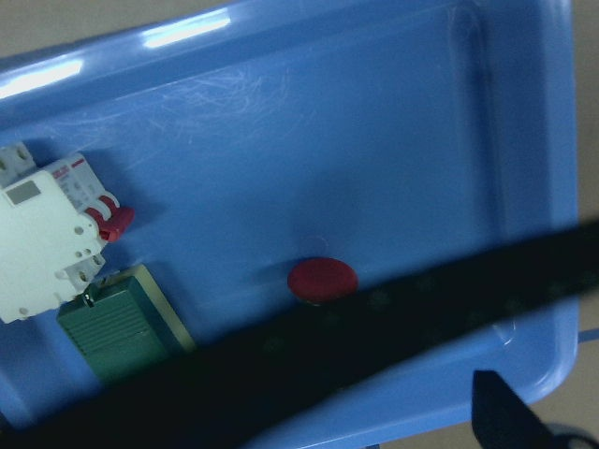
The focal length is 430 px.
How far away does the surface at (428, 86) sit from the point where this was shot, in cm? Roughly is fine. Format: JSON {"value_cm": 22}
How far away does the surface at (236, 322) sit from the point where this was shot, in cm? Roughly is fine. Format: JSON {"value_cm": 27}
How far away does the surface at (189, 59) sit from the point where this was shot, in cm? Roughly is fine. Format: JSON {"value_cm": 20}
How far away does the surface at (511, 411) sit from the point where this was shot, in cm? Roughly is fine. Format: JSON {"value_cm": 11}
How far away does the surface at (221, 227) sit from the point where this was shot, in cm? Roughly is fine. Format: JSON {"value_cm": 24}
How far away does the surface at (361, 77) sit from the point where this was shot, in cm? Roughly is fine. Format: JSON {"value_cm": 22}
